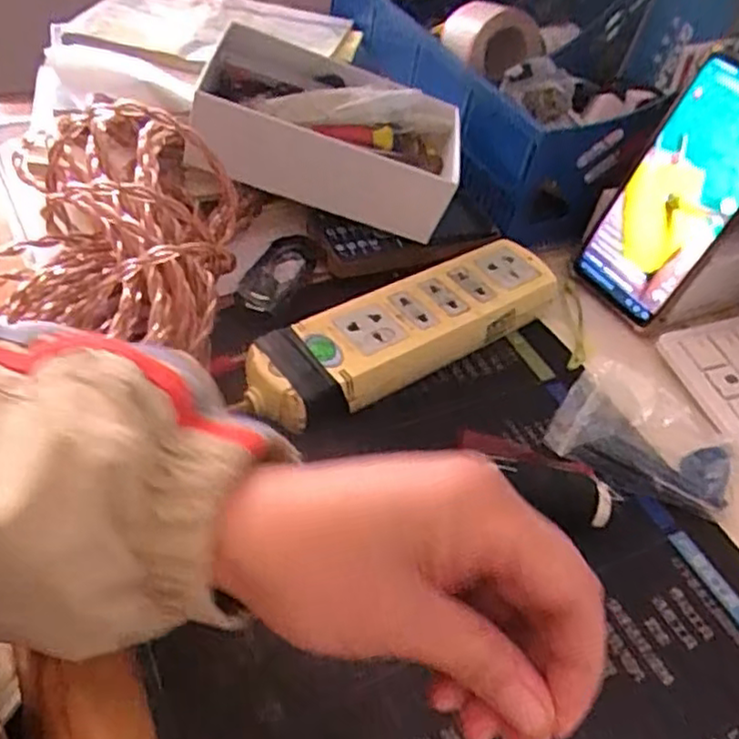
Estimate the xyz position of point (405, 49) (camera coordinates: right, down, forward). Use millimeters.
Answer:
(31, -274, 587)

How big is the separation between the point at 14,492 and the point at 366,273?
0.301 meters

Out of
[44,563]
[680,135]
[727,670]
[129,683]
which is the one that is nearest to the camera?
[44,563]

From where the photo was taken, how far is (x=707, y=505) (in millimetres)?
368

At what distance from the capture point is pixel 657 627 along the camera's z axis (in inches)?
12.90

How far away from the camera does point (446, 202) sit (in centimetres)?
45.0

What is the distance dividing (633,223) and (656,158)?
43mm

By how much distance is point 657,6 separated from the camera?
0.512 meters

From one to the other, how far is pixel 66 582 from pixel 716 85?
43.6cm

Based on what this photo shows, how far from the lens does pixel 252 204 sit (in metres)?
0.450

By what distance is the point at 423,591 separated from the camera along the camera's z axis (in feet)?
0.661

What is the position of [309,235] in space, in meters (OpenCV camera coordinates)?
(-0.040, -0.091, 0.466)

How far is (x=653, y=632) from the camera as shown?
0.325m

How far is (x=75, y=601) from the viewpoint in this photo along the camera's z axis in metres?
0.194

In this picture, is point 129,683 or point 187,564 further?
point 129,683

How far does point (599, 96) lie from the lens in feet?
1.696

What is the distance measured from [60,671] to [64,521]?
5.16 inches

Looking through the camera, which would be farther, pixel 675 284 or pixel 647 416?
pixel 675 284

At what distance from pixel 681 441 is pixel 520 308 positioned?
0.401 feet

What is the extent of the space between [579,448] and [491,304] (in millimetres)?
100

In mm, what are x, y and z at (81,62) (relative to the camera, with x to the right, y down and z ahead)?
(-203, -216, 483)

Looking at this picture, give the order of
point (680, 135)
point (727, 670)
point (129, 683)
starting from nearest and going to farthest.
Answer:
point (129, 683)
point (727, 670)
point (680, 135)
